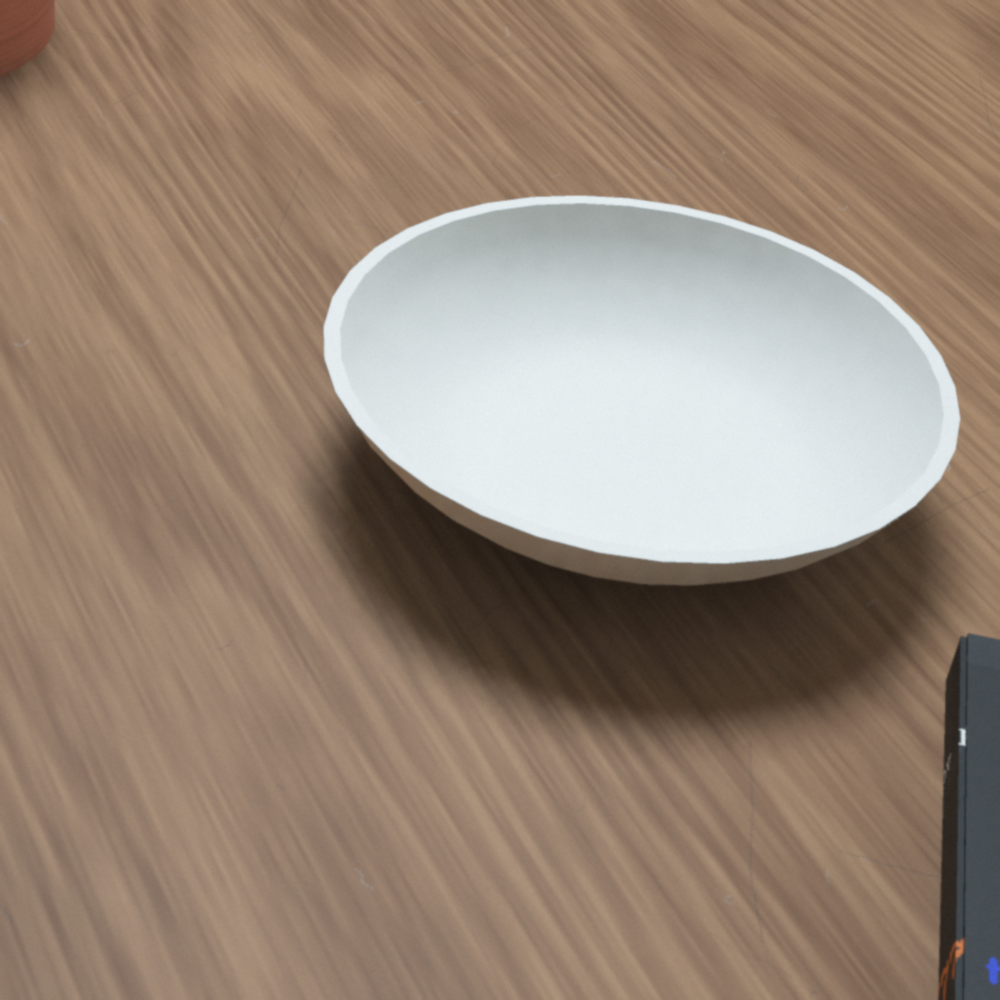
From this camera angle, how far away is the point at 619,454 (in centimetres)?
39.0

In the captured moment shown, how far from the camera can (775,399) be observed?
407 millimetres

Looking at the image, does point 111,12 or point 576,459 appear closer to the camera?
point 576,459

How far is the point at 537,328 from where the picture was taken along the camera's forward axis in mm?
415

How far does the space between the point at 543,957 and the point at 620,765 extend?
4.3 centimetres

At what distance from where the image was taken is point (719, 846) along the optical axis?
31.7cm

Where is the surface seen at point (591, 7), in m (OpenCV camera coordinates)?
(0.026, -0.139, 0.563)

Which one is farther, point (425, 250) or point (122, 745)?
point (425, 250)

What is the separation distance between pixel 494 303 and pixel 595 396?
3.0cm

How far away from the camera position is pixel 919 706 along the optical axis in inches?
13.69

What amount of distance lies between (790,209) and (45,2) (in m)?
0.193

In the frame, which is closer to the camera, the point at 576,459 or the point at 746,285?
the point at 576,459

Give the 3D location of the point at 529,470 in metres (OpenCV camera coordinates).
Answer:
(0.006, -0.006, 0.382)

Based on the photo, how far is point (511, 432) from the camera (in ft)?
1.284

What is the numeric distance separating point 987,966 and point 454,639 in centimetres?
10.8

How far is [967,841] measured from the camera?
0.307 metres

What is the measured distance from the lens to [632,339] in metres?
0.419
